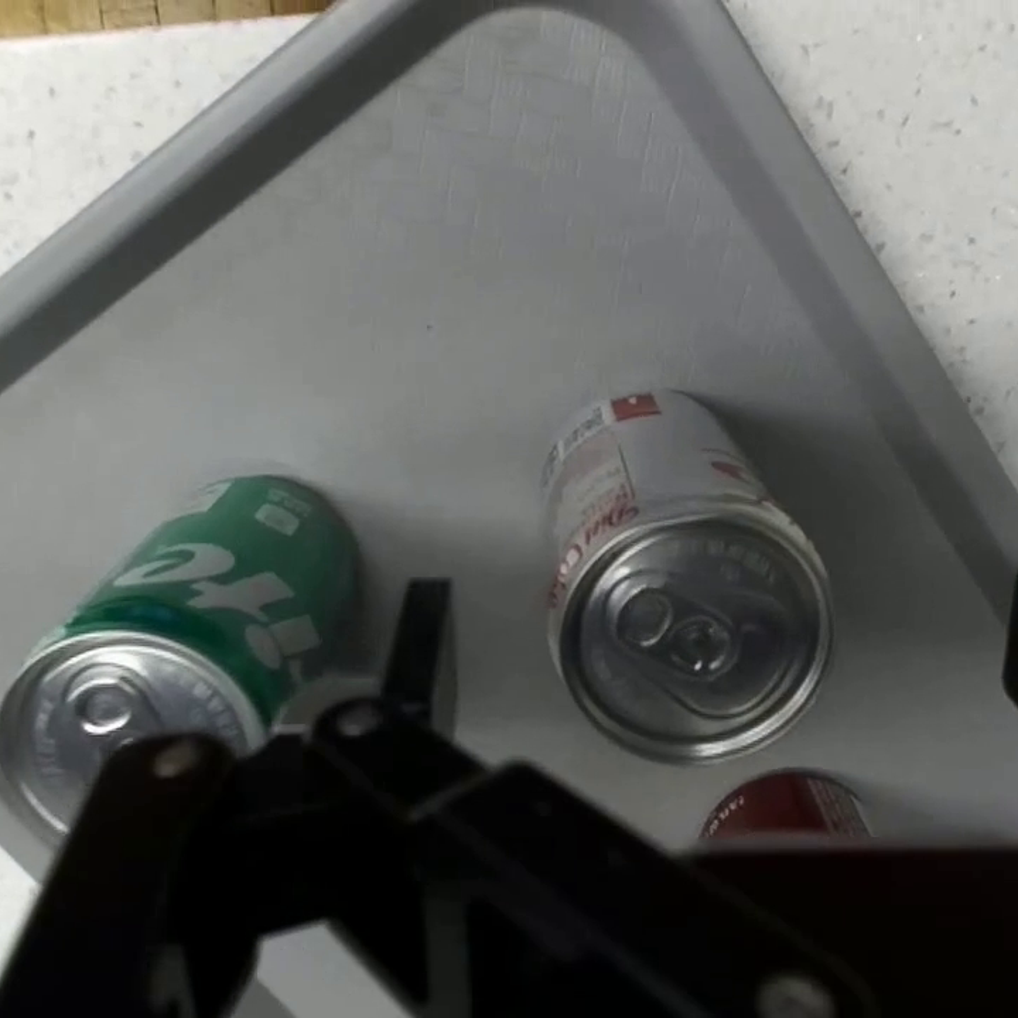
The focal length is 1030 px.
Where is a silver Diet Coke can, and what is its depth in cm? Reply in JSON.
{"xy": [656, 474], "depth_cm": 21.3}
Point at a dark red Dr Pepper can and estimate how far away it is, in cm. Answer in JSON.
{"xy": [788, 806], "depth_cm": 30.5}
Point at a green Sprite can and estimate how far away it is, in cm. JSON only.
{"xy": [248, 564], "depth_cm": 23.6}
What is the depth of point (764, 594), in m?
0.197
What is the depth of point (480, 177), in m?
0.272
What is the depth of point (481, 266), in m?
0.279
